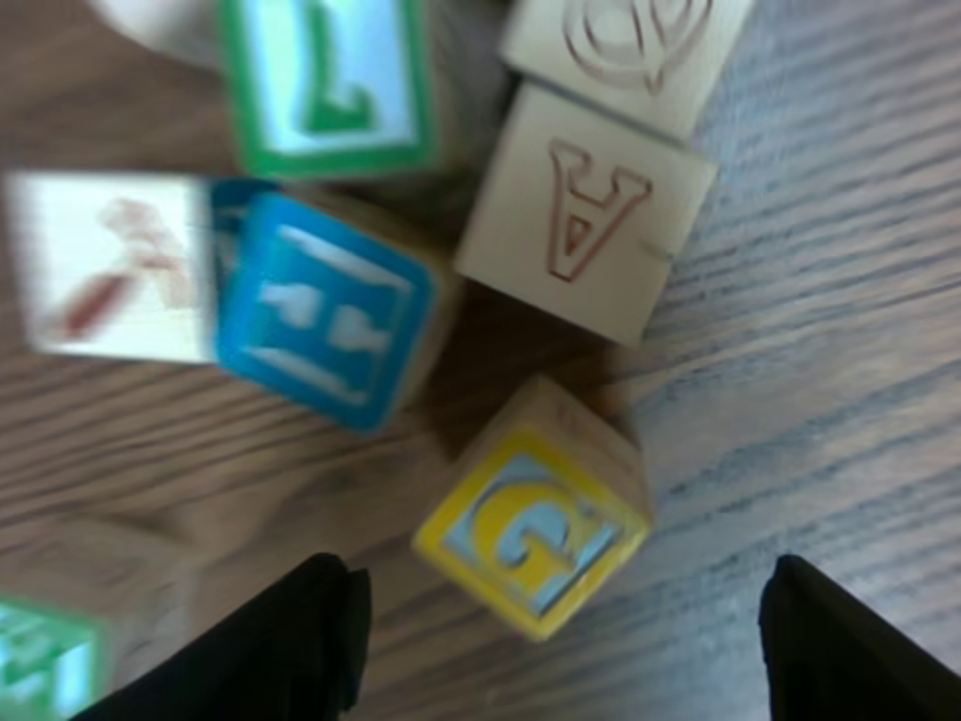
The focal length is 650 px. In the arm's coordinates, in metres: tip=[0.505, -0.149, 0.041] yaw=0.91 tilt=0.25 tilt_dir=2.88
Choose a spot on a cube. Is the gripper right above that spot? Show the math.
Cube: at (535, 529)
Where the gripper would land: (543, 547)
Offset right in the image ≈ -0.001 m
Offset up in the image ≈ 0.003 m
Image right, in the arm's axes = (cos(yaw), sin(yaw)) = (cos(0.91), sin(0.91)) = (0.614, 0.790)
Image up, in the arm's axes = (-sin(yaw), cos(yaw)) = (-0.790, 0.614)
Move = offset right * image right + offset up * image up = -0.001 * (0.614, 0.790) + 0.003 * (-0.790, 0.614) = (-0.003, 0.001) m
New position = tip + move = (0.505, -0.149) + (-0.003, 0.001) = (0.502, -0.148) m
Distance to move = sqrt((-0.003)^2 + 0.001^2) = 0.003 m
Lined up (within 0.02 m)? 0.003 < 0.02, so yes
